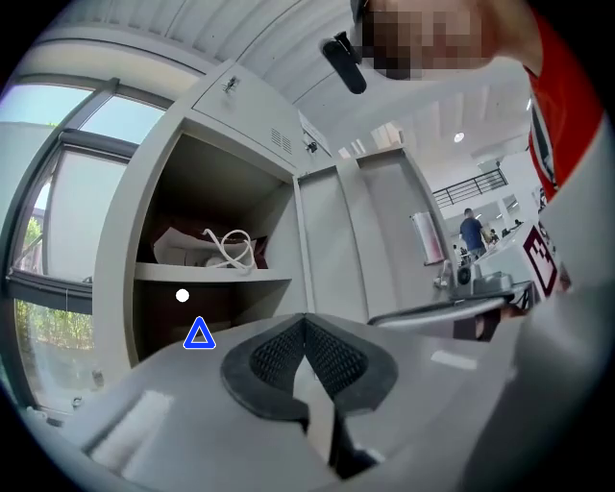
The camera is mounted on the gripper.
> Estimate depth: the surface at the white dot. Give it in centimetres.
36.2 cm
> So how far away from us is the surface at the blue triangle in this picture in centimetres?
36.4 cm
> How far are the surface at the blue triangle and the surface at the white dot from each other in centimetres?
13.4 cm
